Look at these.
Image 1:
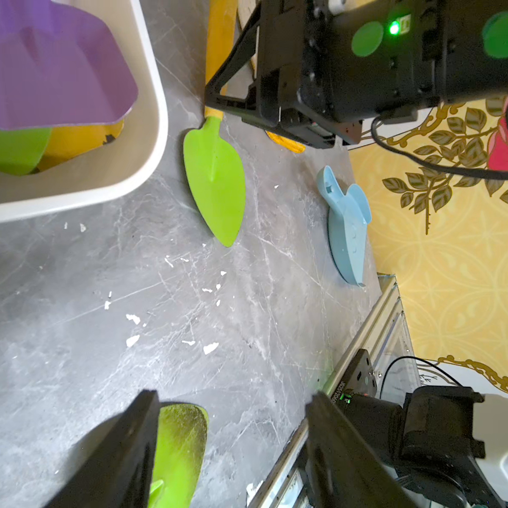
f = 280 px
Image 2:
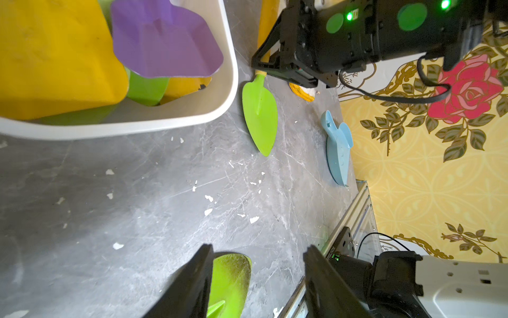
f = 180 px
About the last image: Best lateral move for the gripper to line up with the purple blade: left.
